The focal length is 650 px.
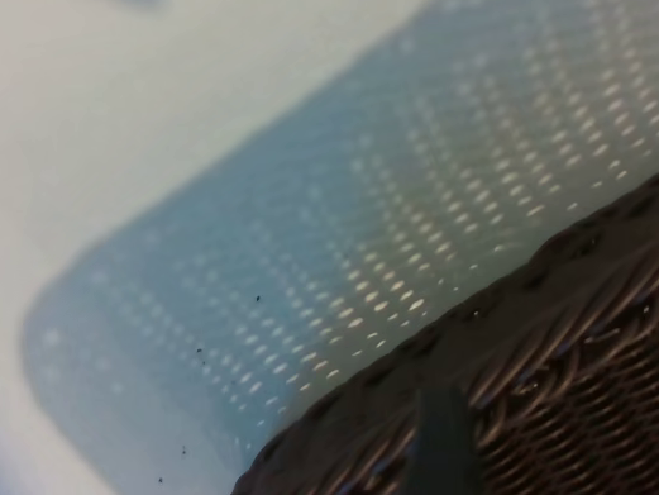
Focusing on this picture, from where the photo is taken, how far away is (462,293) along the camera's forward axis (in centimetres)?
22.3

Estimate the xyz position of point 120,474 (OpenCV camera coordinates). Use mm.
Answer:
(-68, 74, 223)

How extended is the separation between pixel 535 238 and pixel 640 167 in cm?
4.3

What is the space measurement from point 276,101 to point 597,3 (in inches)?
4.18

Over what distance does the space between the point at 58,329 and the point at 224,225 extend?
0.193ft

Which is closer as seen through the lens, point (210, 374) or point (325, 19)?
point (325, 19)

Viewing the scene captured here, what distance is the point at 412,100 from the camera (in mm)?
201

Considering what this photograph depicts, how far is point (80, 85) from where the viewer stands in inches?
7.31

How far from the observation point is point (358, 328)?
22.1 cm

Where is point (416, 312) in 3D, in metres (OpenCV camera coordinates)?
(0.030, 0.022, 0.223)

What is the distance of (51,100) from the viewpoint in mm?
186

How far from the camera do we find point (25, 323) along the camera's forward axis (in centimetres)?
20.3

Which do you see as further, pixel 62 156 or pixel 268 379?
pixel 268 379

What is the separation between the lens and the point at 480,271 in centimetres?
22.2

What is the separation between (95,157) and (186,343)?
0.212ft

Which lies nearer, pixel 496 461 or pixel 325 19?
pixel 325 19

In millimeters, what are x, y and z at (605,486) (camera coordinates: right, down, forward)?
(102, 88, 244)

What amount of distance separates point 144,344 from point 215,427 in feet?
0.12

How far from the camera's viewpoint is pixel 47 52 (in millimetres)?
182

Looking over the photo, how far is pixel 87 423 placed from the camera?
216mm

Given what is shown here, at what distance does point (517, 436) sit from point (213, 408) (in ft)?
0.35
